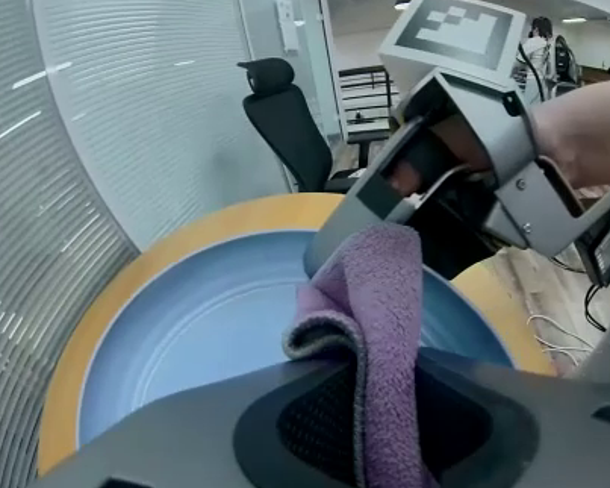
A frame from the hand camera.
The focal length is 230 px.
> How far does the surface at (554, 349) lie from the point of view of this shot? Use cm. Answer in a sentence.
The photo places the surface at (554, 349) at a depth of 54.0 cm.
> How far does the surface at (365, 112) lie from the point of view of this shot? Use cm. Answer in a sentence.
The photo places the surface at (365, 112) at a depth of 333.3 cm.
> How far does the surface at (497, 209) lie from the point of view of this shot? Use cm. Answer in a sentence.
The photo places the surface at (497, 209) at a depth of 8.5 cm.
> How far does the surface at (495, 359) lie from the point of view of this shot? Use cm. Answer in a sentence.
The photo places the surface at (495, 359) at a depth of 8.8 cm.
